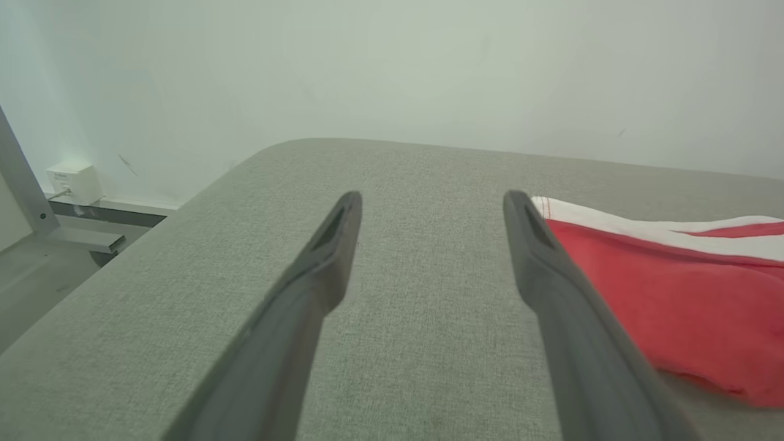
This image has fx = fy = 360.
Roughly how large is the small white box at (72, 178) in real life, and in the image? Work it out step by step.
Real span ≈ 11.1 cm
Edges: (67, 161), (82, 205)
Span in pixels = √((82 - 67)² + (205 - 161)²) = 46 px
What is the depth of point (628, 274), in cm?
26.3
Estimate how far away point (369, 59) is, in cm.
63.7
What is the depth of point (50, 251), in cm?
73.1
